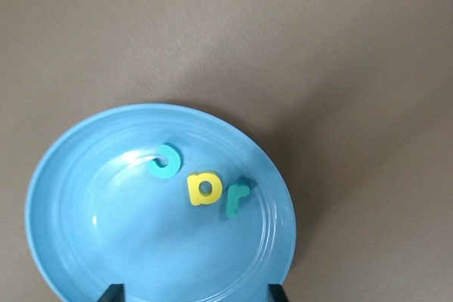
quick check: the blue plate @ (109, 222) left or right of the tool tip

Left.

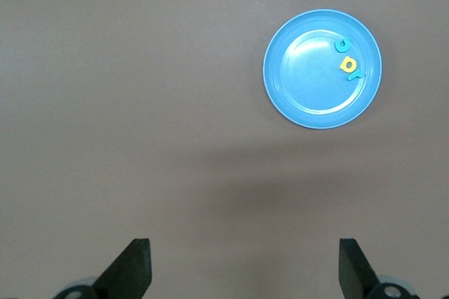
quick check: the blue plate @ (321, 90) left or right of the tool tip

Right.

